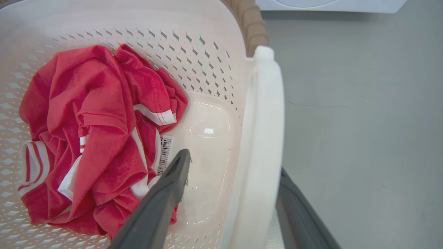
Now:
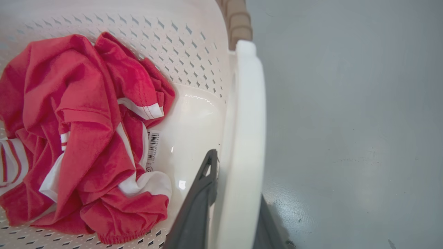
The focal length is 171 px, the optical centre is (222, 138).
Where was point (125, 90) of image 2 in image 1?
moved
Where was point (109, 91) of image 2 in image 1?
moved
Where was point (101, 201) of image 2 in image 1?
moved
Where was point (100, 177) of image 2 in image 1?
moved
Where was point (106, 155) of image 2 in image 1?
moved
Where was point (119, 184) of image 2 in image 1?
moved
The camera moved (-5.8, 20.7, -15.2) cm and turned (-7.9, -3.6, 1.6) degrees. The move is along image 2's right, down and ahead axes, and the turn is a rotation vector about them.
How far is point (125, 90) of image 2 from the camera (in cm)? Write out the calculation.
Same point in image 1: it moved, so can't triangulate
Depth by eye ~ 17.0 cm
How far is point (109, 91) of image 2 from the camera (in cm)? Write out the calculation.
Same point in image 1: it moved, so can't triangulate
Depth by eye ~ 15.5 cm
